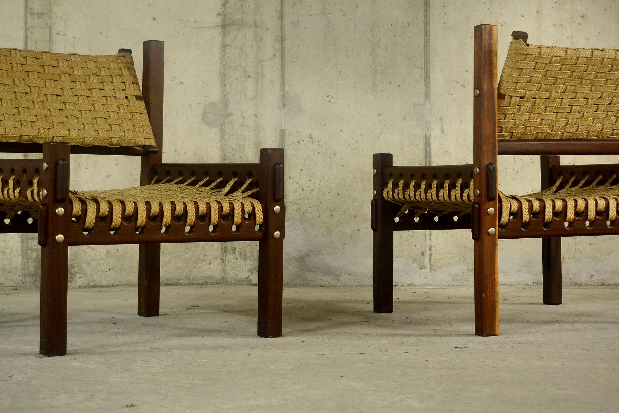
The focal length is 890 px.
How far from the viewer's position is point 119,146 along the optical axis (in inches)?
139

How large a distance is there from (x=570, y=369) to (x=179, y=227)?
1251mm

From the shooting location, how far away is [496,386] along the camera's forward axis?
2.20 m

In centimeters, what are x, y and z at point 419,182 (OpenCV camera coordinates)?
(42, -9, 336)

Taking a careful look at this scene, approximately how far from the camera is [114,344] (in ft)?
9.40

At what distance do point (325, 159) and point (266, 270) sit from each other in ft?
6.06

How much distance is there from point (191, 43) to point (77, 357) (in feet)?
8.04

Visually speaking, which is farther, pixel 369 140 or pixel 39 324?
pixel 369 140

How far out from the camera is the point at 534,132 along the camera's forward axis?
312cm

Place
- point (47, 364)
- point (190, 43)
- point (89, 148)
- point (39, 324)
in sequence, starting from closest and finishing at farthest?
1. point (47, 364)
2. point (39, 324)
3. point (89, 148)
4. point (190, 43)

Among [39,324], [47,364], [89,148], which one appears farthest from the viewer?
[89,148]

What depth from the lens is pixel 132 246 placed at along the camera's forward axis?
15.4 ft

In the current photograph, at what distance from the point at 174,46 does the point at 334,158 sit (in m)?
1.04

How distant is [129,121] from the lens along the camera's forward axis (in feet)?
11.7

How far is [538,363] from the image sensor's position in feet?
8.25

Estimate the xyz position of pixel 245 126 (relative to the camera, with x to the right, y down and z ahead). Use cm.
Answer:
(-34, -43, 475)

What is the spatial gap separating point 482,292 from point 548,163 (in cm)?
119

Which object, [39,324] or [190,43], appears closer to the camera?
[39,324]

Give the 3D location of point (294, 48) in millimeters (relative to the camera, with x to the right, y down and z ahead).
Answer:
(-83, -850, 4763)

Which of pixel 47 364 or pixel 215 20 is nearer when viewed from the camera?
pixel 47 364

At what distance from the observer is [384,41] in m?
4.79

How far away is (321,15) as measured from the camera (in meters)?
4.77

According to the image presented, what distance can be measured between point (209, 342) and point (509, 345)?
0.95 m
